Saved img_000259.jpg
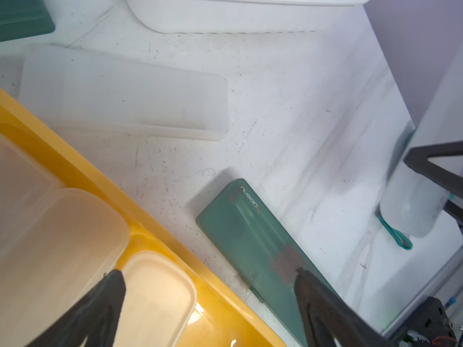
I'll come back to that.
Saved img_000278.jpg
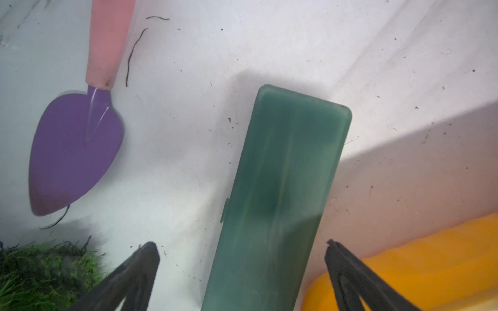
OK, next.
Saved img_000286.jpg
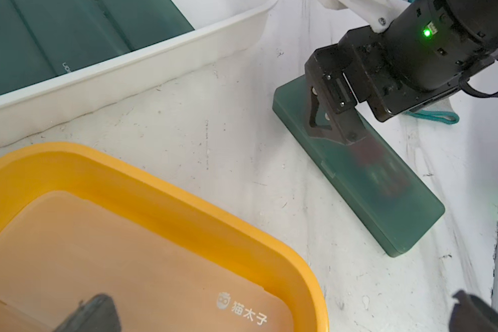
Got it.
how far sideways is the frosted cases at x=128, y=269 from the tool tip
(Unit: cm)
Left: 11.6 centimeters.
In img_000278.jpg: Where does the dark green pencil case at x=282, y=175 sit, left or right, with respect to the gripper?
Right.
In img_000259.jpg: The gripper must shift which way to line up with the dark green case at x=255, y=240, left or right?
Right.
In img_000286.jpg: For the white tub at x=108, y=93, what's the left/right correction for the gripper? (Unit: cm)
Left: 17.2 centimeters.
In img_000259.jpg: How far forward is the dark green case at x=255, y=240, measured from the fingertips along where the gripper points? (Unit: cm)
Around 9.5 centimeters.
